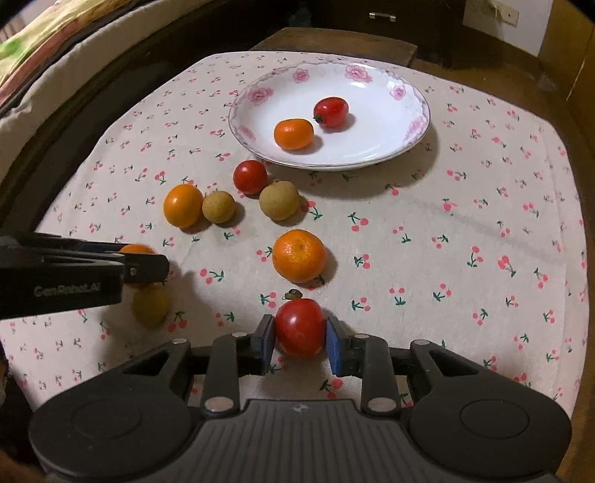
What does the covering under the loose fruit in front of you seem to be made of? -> Printed fabric
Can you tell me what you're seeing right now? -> I see my black gripper around a red tomato on a table with a cherry-patterned cloth, with other small round fruits nearby, a flower-decorated dish holding two more, and another gripper reaching in from the left.
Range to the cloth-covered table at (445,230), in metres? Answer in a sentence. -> As far as I can tell, the cloth-covered table at (445,230) is 0.191 m from the camera.
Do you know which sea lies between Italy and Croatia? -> The Adriatic Sea
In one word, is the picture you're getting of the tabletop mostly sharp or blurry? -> Sharp
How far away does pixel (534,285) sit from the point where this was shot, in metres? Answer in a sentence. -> The distance between the lens and pixel (534,285) is 0.160 m.
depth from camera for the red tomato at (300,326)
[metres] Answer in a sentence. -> In camera coordinates, the red tomato at (300,326) has a depth of 0.135 m.
